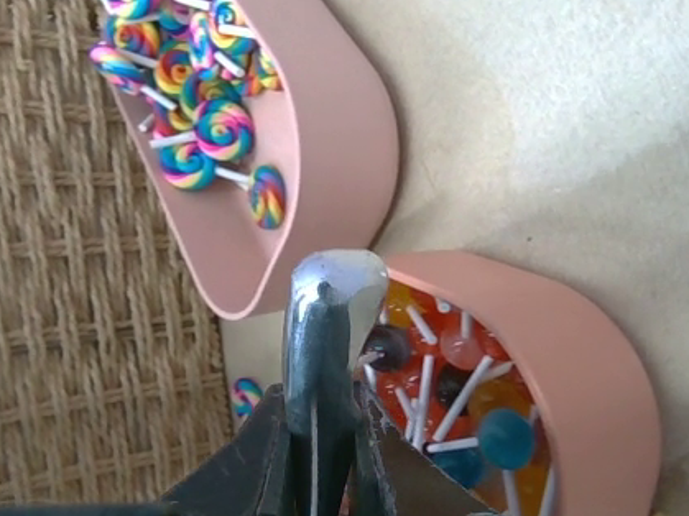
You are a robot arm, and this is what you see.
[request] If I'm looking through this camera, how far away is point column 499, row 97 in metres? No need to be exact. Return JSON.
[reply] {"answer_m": 0.18}
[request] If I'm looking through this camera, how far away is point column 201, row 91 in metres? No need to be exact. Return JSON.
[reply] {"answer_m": 0.28}
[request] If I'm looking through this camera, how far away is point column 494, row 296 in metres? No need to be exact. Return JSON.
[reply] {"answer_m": 0.15}
